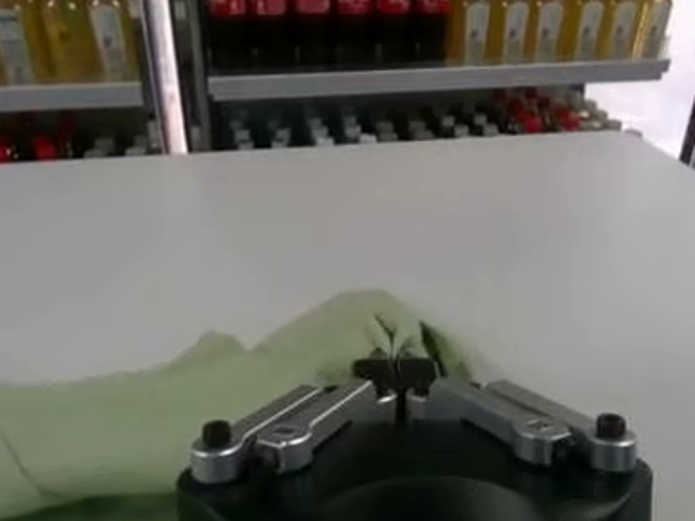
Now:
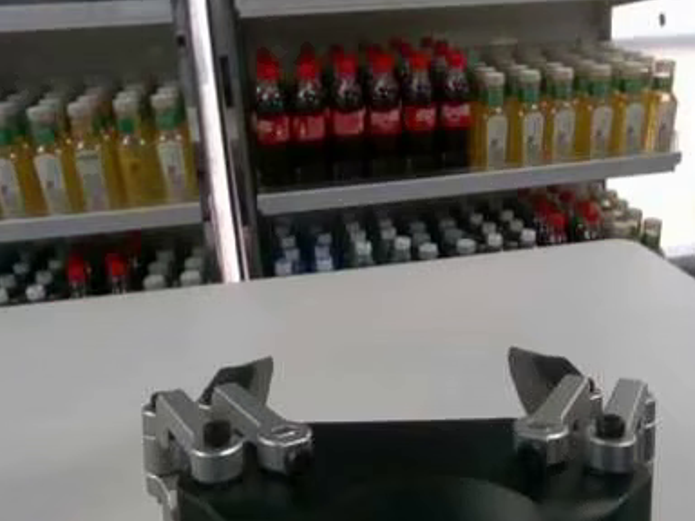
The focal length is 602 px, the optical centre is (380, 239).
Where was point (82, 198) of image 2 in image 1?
[1, 68]
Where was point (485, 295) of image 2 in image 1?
[466, 180]
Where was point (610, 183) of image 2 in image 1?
[590, 91]
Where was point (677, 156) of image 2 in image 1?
[665, 64]
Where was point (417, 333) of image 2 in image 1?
[385, 216]
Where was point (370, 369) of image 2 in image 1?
[328, 253]
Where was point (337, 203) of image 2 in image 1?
[298, 92]
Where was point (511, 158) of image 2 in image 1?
[490, 53]
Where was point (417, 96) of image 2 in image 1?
out of view
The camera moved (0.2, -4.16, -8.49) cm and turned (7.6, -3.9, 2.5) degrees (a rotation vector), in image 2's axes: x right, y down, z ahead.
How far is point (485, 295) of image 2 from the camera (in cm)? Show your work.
Match in image 1: (466, 180)
Lens distortion: small
Corrected for the turn = (466, 180) rotated by (-7.6, 3.9, -2.5) degrees = (507, 255)
Shift in y = 255 − 295 = -40 px
Pixels from centre = 255 − 239 = 16 px
Depth = (focal length × move down − pixels from centre × move ahead) / shift = (602 × (-4.16) − 16 × (-8.49)) / (-40) = (-2504.32 − (-135.84)) / (-40) = -2368.48 / (-40) = 59.2 cm
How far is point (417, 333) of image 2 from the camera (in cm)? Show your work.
Match in image 1: (385, 216)
Lens distortion: small
Corrected for the turn = (385, 216) rotated by (-7.6, 3.9, -2.5) degrees = (427, 295)
Shift in y = 295 − 333 = -38 px
Pixels from centre = 295 − 239 = 56 px
Depth = (focal length × move down − pixels from centre × move ahead) / shift = (602 × (-4.16) − 56 × (-8.49)) / (-38) = (-2504.32 − (-475.44)) / (-38) = -2028.88 / (-38) = 53.4 cm
